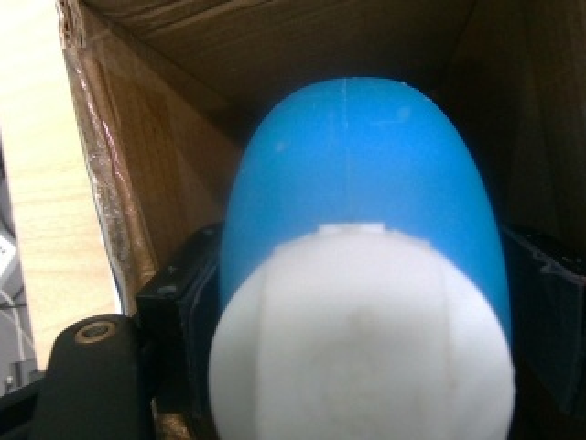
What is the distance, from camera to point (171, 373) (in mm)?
69

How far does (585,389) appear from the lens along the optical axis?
62mm

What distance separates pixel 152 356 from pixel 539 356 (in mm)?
70

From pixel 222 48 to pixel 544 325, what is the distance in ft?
0.330

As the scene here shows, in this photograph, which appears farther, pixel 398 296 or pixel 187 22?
pixel 187 22

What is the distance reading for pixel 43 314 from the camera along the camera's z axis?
1.004 feet

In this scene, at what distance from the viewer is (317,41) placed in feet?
0.379

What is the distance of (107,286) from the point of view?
0.291m

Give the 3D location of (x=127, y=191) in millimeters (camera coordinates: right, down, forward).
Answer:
(-34, -6, 86)

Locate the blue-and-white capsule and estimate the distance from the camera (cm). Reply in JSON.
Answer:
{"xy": [361, 266], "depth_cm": 5.8}

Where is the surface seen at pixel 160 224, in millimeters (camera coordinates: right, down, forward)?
(-27, 1, 84)

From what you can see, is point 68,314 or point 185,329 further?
point 68,314

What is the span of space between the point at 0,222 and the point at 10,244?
0.219 feet

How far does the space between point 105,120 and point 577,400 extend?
0.102 m

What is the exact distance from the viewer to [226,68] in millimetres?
119

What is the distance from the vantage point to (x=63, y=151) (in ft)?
0.976

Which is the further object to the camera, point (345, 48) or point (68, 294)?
point (68, 294)

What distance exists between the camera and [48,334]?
304mm
